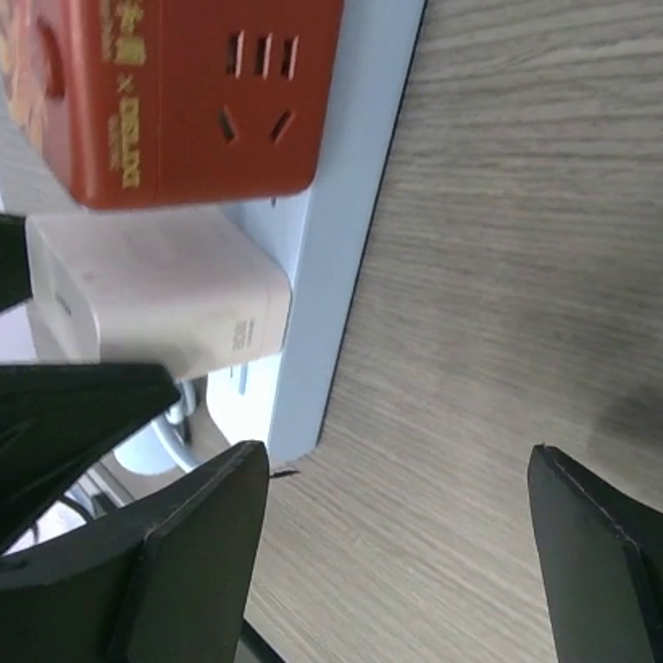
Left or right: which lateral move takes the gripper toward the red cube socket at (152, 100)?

left

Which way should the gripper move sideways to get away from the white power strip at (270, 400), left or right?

right

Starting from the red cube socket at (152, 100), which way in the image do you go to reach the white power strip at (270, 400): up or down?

down

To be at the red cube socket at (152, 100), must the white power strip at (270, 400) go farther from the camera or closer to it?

closer

